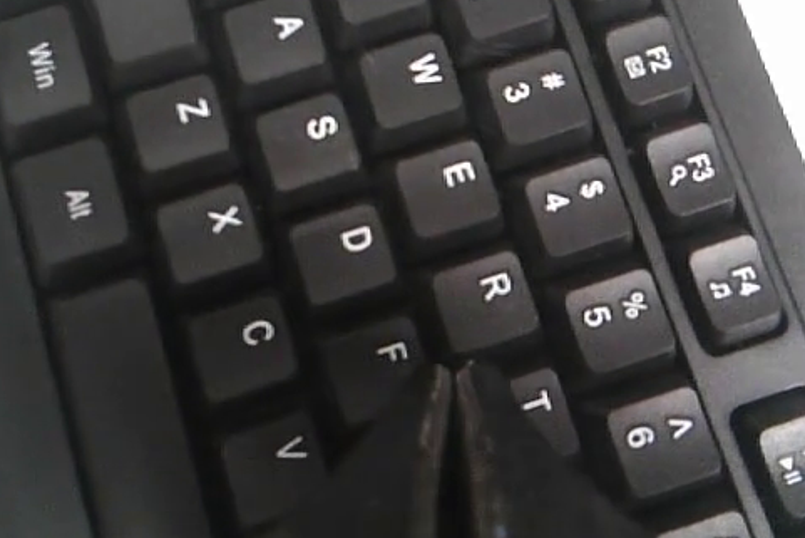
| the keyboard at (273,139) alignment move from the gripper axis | 28 mm to the left, 42 mm up. |
